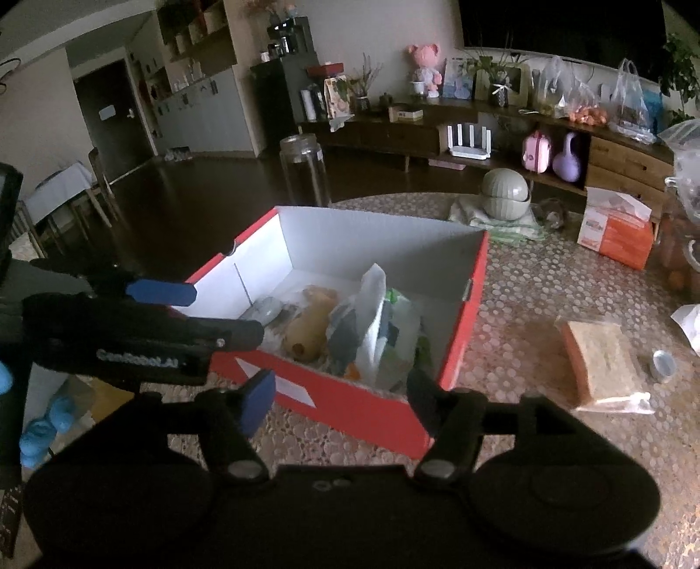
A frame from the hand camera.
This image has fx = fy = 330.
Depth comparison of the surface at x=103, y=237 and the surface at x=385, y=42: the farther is the surface at x=103, y=237.
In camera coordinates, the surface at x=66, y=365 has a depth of 0.1 metres.
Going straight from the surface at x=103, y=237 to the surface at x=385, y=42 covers 2.8 metres.
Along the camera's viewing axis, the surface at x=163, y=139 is 4.1 metres out.
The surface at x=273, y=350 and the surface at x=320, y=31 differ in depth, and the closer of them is the surface at x=273, y=350.
